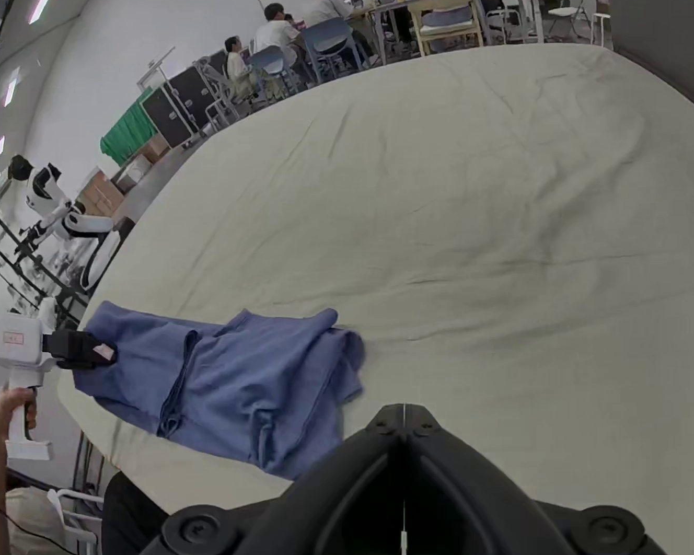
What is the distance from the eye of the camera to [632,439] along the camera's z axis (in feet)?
0.440

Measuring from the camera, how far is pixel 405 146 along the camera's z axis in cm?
51.9

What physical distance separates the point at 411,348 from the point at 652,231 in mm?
323

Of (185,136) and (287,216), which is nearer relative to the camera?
(287,216)

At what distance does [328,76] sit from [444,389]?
375.5 centimetres

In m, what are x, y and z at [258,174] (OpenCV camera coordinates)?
(-0.235, -0.261, 0.727)

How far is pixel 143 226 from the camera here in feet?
3.414

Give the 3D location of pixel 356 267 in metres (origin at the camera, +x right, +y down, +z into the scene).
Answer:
(0.012, -0.013, 0.378)

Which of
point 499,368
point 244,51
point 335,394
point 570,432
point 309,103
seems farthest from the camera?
point 244,51

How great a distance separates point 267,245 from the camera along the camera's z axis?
499 millimetres

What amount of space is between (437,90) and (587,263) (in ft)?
2.076

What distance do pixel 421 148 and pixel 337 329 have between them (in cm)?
36.3

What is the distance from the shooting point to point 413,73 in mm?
833

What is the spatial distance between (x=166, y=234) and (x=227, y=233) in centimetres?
37.0

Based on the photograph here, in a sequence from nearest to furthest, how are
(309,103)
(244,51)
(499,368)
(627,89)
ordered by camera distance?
(499,368) < (627,89) < (309,103) < (244,51)

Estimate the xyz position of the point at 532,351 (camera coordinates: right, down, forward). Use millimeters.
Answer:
(162, 66, 222)

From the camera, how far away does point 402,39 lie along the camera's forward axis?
318.7 centimetres

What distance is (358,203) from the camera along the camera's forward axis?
0.462 m

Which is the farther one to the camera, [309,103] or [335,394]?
[309,103]

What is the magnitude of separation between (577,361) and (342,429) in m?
0.225

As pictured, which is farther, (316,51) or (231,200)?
(316,51)

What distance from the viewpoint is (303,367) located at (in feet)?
0.982

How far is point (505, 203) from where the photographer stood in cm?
33.7
